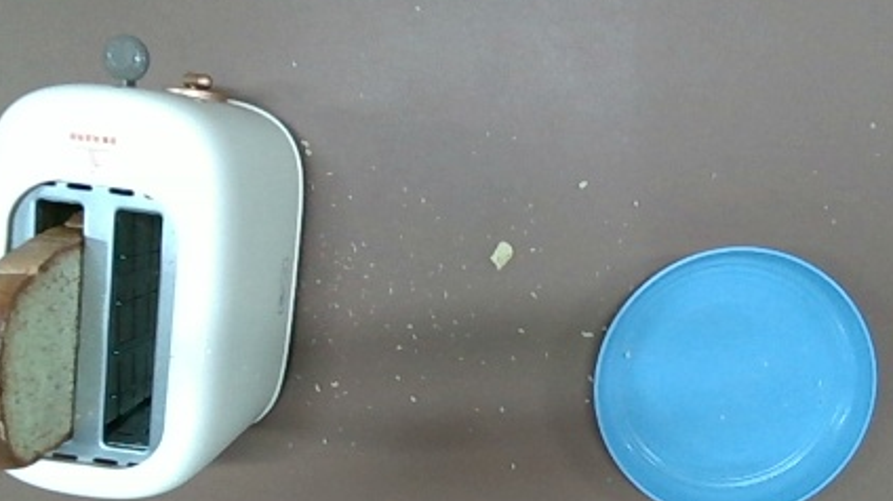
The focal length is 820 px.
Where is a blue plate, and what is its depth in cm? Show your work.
Position in the image: (736, 382)
Opposite edges: (594, 385), (875, 385)
Apparent size = 875 - 594 = 281 px
Physical size ≈ 19.6 cm
Distance = focal length · physical size / apparent size = 820 · 19.6 / 281 = 57.2 cm
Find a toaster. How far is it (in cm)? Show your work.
Position in the image: (177, 182)
Opposite edges: (101, 495), (142, 44)
Apparent size = √((142 - 101)² + (495 - 44)²) = 453 px
Physical size ≈ 24.1 cm
Distance = focal length · physical size / apparent size = 820 · 24.1 / 453 = 43.6 cm
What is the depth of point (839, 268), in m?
0.58
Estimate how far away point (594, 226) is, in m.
0.58
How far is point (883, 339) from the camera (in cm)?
58.7
